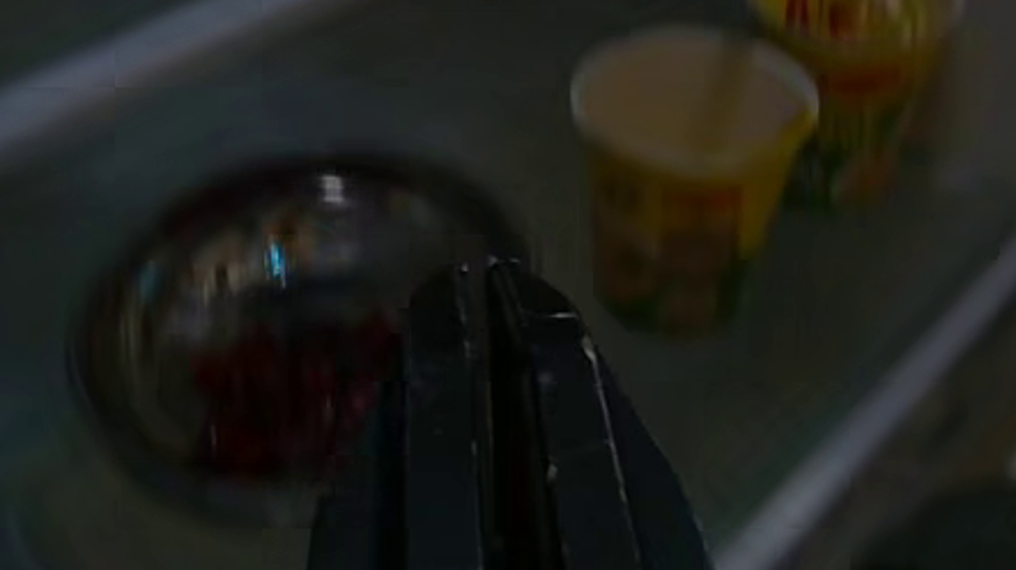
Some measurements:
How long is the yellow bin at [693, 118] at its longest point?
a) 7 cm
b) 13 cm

b

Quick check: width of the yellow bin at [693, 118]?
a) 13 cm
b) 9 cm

b

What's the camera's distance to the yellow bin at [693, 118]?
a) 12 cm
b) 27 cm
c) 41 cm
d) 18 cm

c

